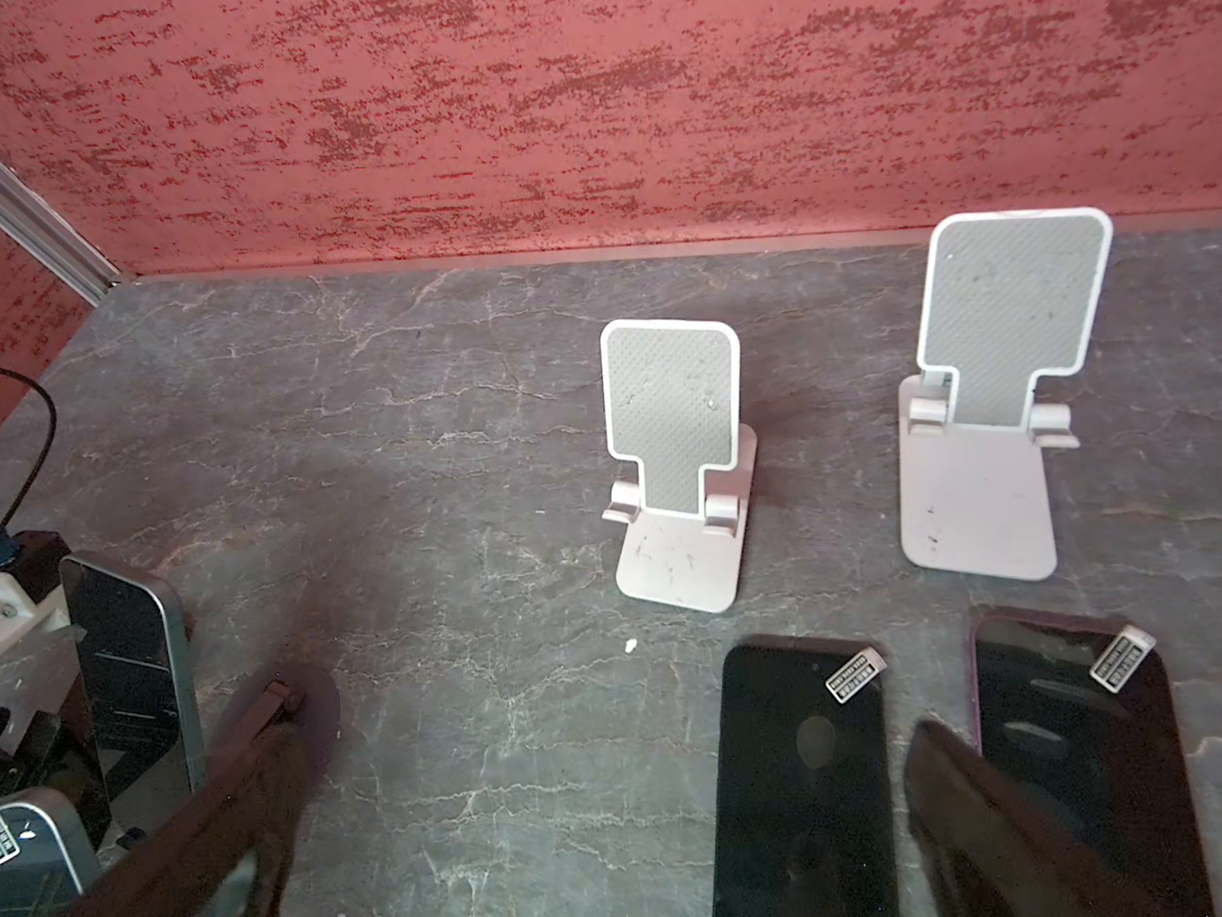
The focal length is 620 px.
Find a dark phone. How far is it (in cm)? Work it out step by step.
Position in the image: (801, 817)
Endpoints: (716, 806), (890, 806)
Apparent size = 890 - 716 = 174 px
Real size ~ 7.2 cm
Depth = focal length * real size / apparent size = 620 * 7.2 / 174 = 25.7 cm
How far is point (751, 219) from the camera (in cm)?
48.4
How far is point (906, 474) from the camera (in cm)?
33.2
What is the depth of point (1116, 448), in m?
0.318
